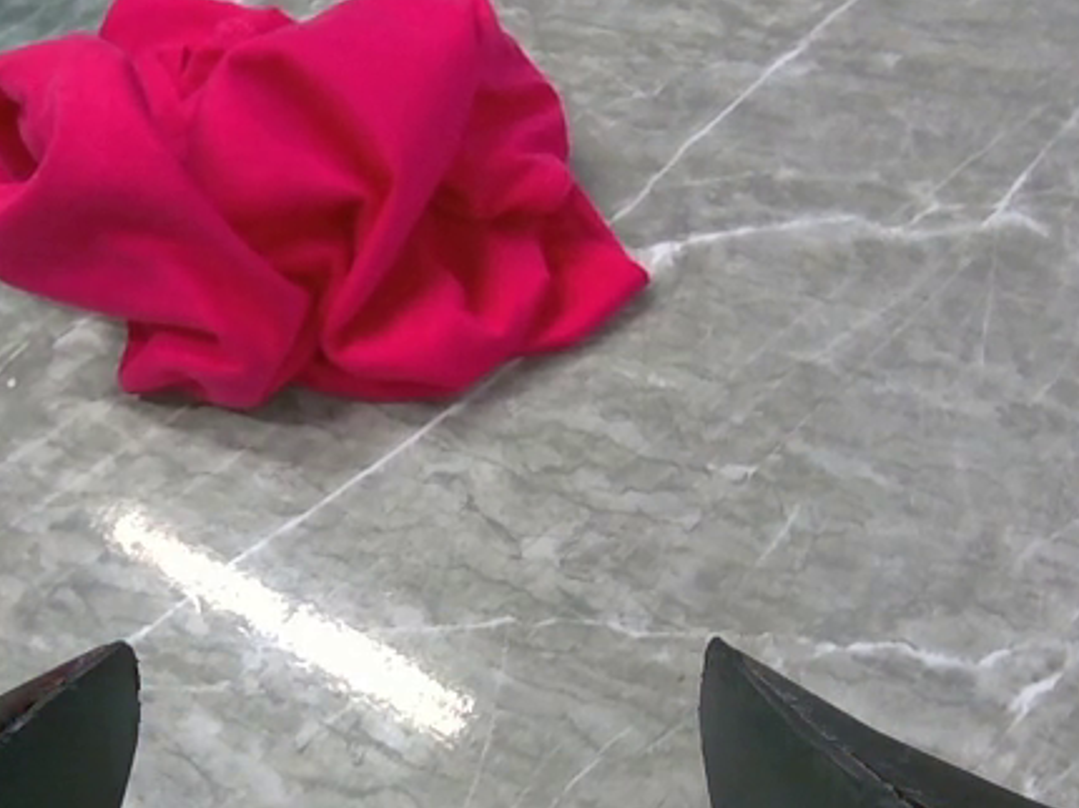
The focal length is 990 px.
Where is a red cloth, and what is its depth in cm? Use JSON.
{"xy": [332, 202], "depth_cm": 34.9}
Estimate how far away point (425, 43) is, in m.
0.34
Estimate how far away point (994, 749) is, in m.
0.32
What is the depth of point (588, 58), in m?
0.46
